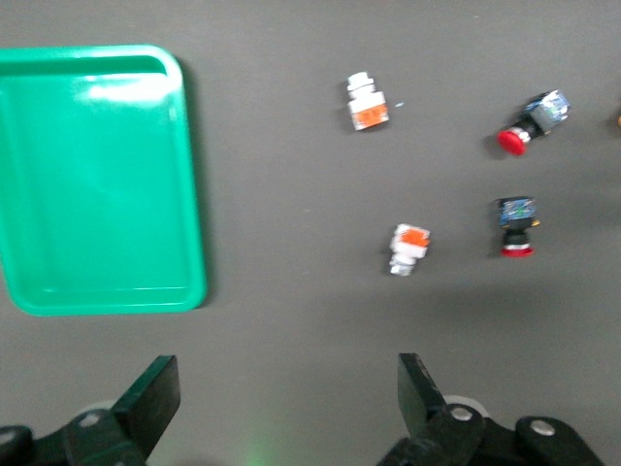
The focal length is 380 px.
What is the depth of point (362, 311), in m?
0.53
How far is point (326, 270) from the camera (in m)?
0.52
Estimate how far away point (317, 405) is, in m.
0.57
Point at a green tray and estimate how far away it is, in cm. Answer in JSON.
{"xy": [100, 232], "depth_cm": 50.6}
